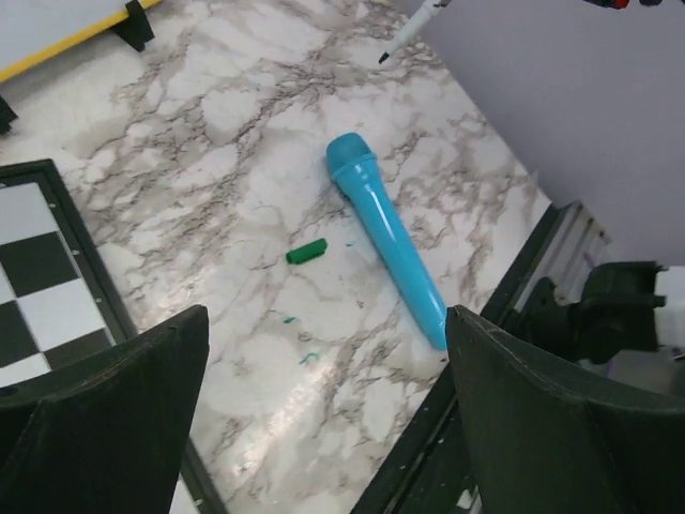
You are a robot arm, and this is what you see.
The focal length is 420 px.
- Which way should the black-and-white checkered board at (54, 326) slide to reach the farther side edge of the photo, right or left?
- Right
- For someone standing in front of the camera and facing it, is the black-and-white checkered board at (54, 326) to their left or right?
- Right
